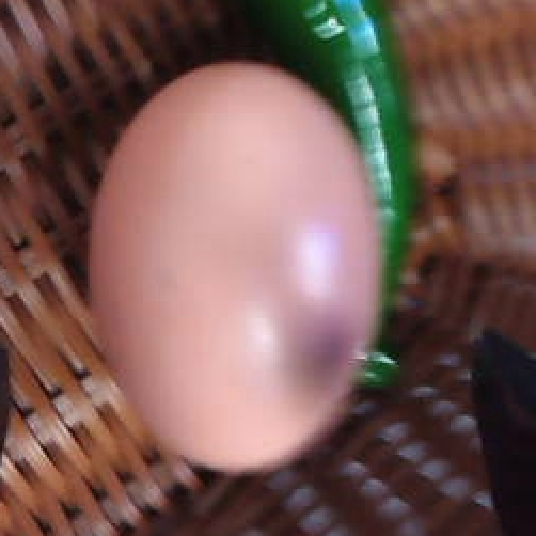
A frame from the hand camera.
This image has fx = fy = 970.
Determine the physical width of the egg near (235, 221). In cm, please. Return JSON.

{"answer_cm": 4.2}

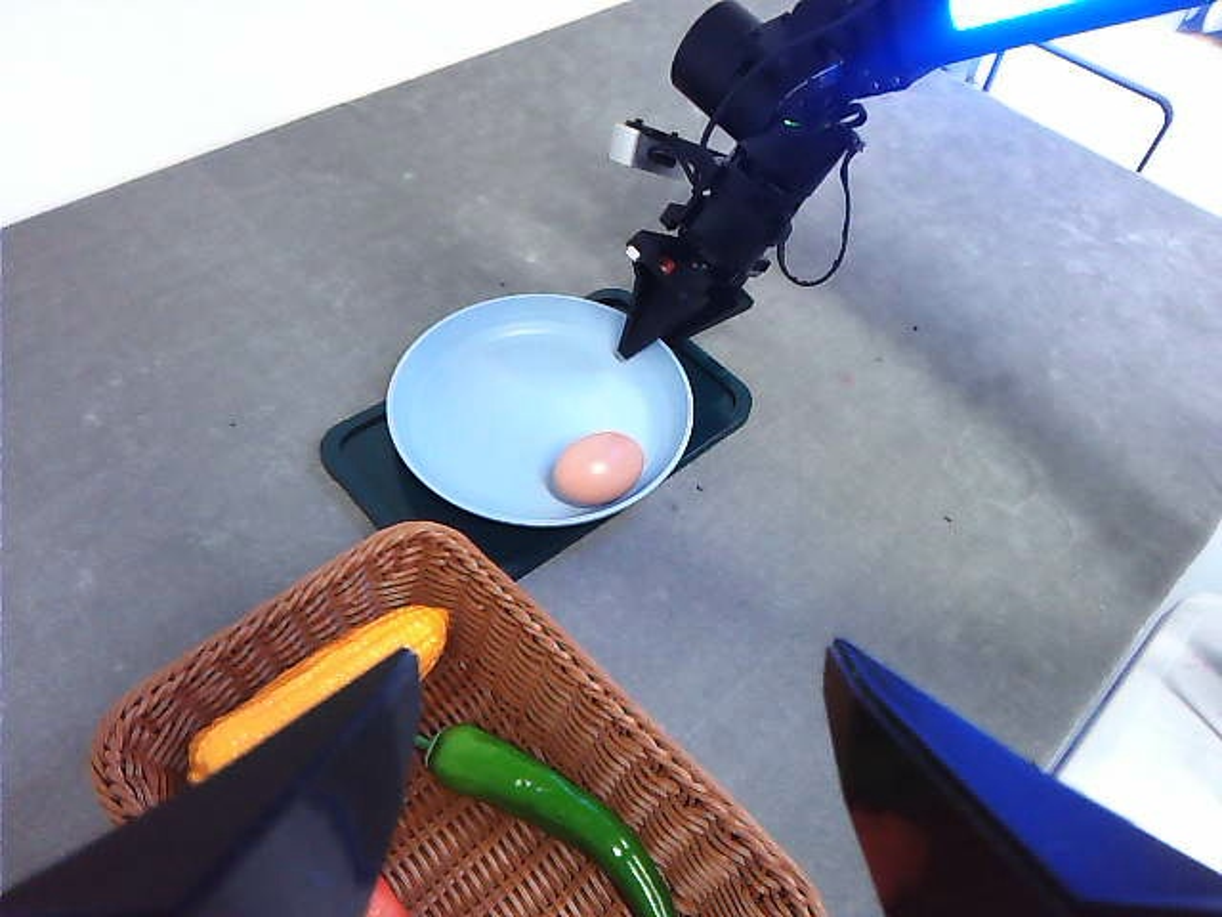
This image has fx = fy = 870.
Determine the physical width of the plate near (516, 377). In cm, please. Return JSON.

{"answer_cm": 20.3}

